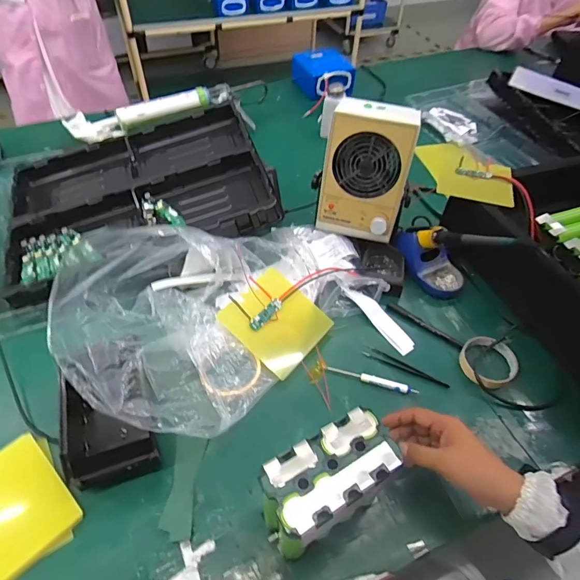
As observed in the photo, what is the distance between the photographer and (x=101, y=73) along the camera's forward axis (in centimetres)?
143.7

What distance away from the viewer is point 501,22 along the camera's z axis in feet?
4.058

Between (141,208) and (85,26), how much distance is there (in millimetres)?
1029

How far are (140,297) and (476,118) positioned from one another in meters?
0.964

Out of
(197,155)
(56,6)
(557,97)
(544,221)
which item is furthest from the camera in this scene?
(56,6)

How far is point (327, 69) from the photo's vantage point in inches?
43.51

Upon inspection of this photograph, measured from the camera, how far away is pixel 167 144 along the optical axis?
0.850m

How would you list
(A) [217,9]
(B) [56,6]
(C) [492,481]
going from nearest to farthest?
1. (C) [492,481]
2. (B) [56,6]
3. (A) [217,9]

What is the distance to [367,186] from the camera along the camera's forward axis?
2.283 feet

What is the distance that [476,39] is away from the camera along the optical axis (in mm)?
1298

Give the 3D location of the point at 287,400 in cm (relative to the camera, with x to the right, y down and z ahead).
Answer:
(-0.3, 15.8, 58.4)

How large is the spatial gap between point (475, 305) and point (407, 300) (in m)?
0.122

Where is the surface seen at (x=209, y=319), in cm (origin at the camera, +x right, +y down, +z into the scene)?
(-12.0, 4.4, 61.0)

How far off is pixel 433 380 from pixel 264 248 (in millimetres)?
338

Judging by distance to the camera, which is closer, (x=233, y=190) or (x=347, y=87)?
(x=233, y=190)

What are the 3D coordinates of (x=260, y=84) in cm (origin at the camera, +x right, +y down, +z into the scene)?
(-8.0, -55.3, 110.3)

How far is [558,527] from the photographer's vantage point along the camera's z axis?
402 mm

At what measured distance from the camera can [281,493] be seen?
38.3 centimetres

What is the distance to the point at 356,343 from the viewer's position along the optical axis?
0.659 metres

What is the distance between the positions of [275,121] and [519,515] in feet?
3.278

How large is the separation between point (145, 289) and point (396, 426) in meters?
0.431

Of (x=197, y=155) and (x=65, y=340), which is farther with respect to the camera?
(x=197, y=155)

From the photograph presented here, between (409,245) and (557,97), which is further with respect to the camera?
(557,97)
